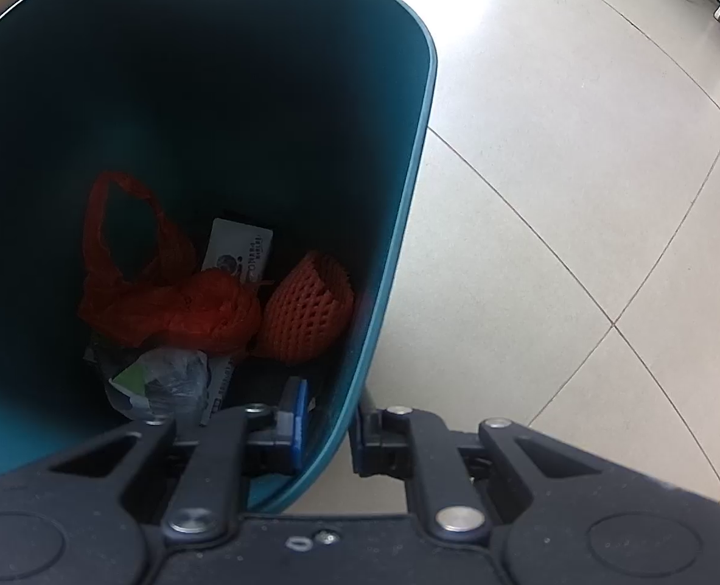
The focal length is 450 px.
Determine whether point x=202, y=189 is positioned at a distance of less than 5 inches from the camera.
No
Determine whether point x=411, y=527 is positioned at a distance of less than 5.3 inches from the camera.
Yes
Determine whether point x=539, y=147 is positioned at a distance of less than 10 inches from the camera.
No
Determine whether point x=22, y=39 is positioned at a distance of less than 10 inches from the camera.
Yes
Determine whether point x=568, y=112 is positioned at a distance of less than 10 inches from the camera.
No
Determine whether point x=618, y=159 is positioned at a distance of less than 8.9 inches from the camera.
No
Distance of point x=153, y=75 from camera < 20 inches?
Yes
